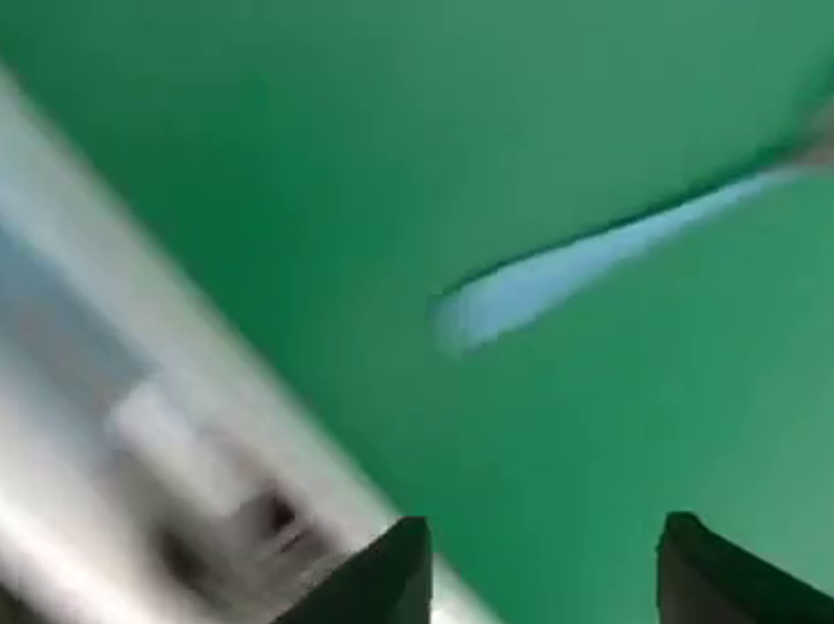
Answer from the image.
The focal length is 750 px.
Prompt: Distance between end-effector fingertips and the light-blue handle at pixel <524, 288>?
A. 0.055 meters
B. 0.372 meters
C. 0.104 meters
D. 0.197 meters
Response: C

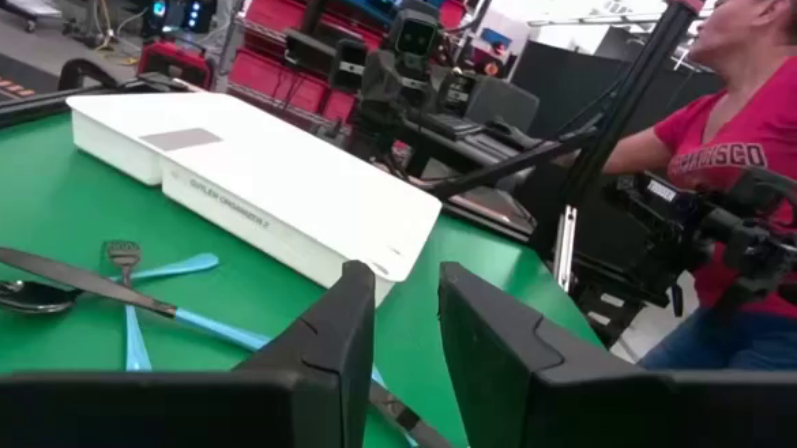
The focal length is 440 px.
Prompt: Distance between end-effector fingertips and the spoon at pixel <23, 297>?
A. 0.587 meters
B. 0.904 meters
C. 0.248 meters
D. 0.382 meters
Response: C

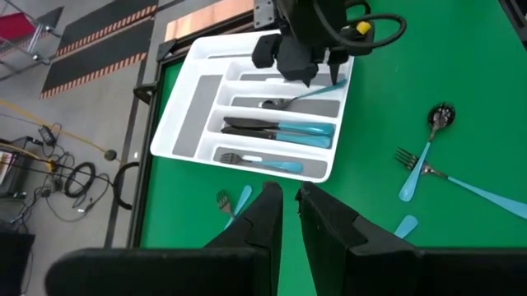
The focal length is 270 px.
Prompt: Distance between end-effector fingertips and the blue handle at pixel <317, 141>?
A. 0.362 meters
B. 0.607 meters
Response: A

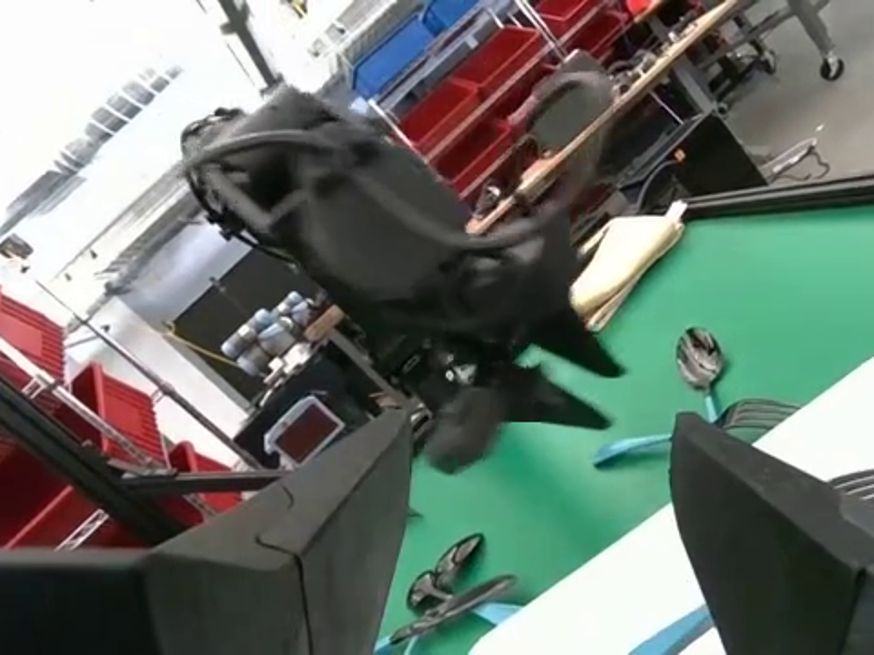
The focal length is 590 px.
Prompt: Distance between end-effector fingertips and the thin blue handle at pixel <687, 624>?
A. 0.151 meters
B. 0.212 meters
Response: B

